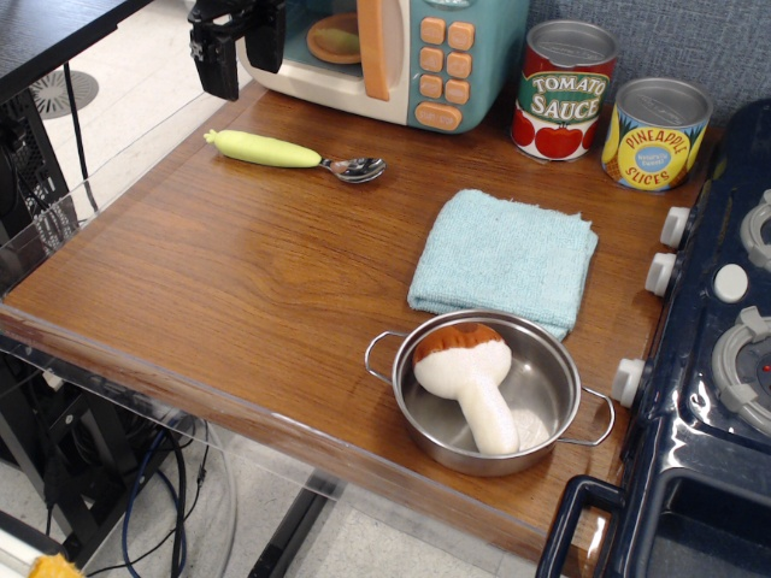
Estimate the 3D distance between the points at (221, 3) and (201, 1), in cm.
1.3
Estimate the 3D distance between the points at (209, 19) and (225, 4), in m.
0.025
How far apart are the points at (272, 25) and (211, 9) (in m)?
0.065
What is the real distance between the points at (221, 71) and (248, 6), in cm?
4.9
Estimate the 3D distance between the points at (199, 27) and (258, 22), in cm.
6.6
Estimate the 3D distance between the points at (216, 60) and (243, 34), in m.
0.038
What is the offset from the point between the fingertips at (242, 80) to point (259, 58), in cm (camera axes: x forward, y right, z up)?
1.5, 1.0, 2.1
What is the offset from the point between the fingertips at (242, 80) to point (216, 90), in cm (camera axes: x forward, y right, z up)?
-2.4, -1.4, -1.5
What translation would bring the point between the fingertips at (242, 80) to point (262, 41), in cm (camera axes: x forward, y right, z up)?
0.5, 1.4, 3.1
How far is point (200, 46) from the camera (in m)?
0.490
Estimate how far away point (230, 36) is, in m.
0.514
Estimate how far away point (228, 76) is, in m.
0.512
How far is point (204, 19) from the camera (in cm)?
47.9
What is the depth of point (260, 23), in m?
0.541
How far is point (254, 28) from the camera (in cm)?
53.7
